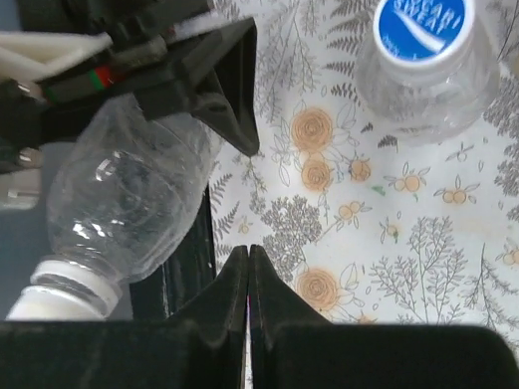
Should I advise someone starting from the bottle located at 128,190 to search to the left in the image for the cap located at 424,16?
no
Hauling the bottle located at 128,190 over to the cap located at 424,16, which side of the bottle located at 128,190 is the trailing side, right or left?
left
